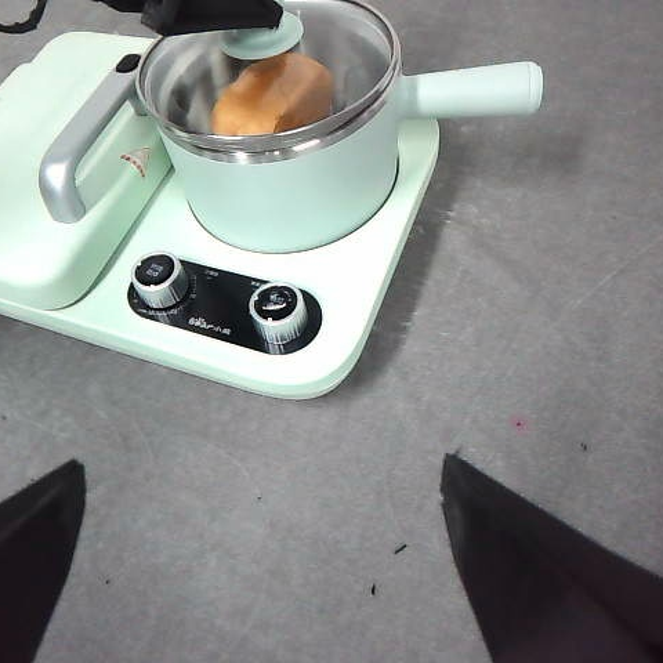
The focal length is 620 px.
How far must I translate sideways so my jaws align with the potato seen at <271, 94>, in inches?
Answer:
Right by 0.2 in
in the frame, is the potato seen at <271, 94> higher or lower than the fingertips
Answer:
Higher
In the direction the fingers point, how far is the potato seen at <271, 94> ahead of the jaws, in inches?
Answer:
11.6 in
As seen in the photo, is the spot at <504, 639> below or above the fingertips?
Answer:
Below
